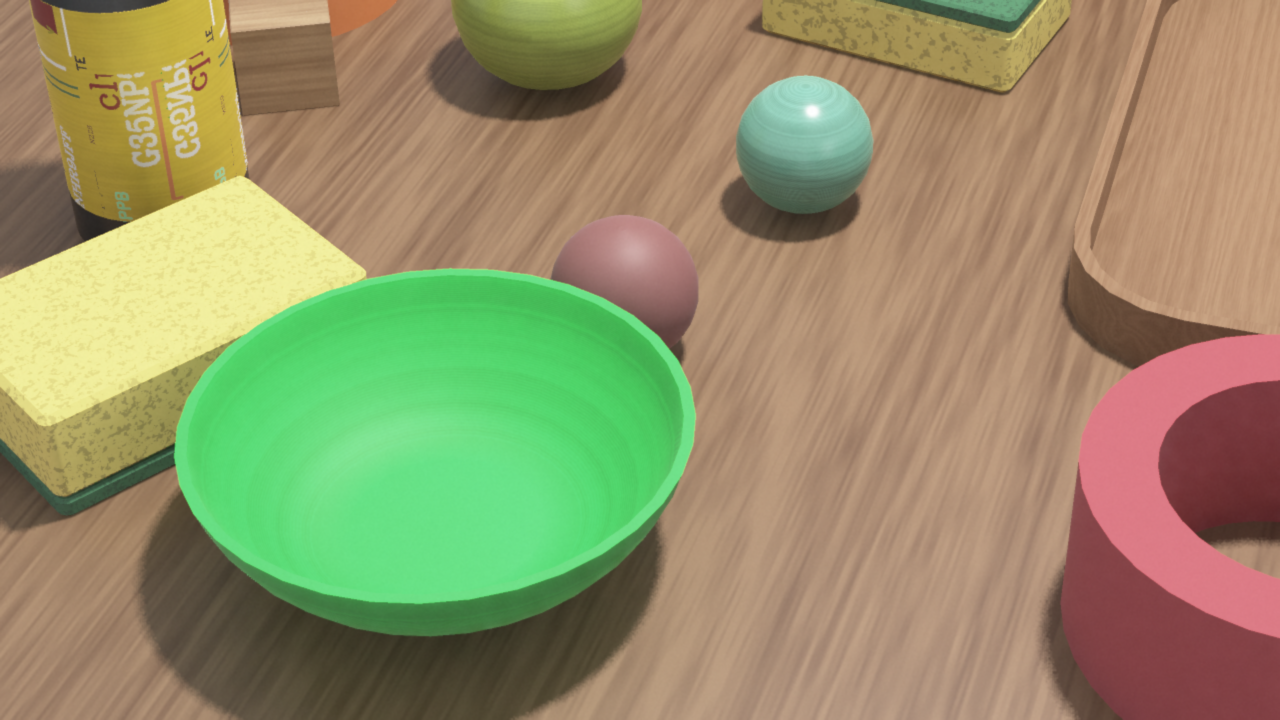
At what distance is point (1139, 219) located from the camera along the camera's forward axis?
2.356 ft

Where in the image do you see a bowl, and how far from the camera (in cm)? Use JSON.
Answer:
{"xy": [436, 448], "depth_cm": 63.8}

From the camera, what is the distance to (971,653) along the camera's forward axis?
1.895 feet

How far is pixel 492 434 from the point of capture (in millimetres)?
640

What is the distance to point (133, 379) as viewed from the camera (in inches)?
24.29

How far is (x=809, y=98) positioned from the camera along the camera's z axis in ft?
2.310

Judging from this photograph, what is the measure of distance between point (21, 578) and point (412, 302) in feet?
0.421

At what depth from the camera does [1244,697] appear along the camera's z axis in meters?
0.527

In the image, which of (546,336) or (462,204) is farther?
(462,204)

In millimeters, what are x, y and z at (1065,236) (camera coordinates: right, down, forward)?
(132, -38, 717)

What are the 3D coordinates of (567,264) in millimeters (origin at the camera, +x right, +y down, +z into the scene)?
(-20, -27, 652)

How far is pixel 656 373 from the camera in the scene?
2.013ft

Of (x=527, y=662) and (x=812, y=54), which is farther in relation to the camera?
(x=812, y=54)

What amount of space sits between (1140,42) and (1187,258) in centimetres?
10.0

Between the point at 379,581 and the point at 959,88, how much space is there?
299 millimetres

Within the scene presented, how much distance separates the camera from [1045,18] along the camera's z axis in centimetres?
79.4

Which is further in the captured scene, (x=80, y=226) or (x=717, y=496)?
(x=80, y=226)

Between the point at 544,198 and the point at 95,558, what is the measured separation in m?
0.200
